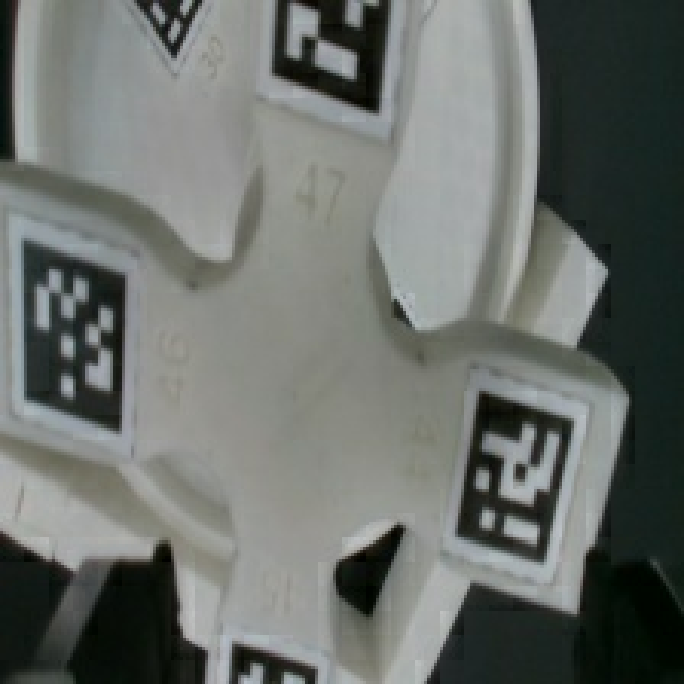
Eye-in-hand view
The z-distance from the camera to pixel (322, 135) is 0.09 meters.
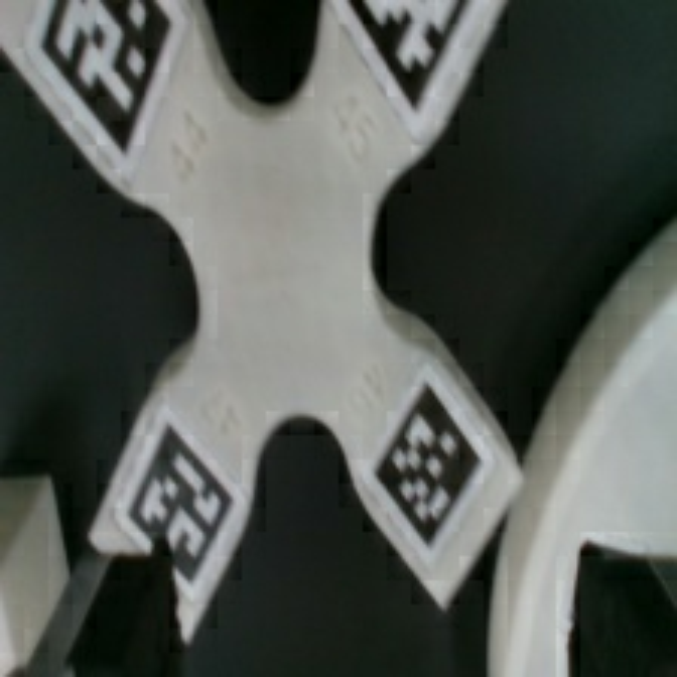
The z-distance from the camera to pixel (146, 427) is 0.12 meters.
